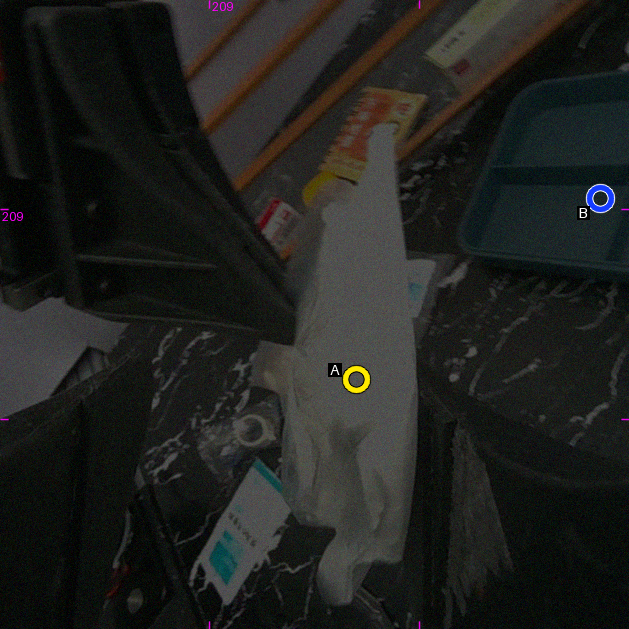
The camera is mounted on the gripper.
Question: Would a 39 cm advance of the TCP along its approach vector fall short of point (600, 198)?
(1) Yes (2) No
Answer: 2

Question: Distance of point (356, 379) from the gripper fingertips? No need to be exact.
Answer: 3 cm.

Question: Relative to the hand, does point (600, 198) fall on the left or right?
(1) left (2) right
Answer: 2

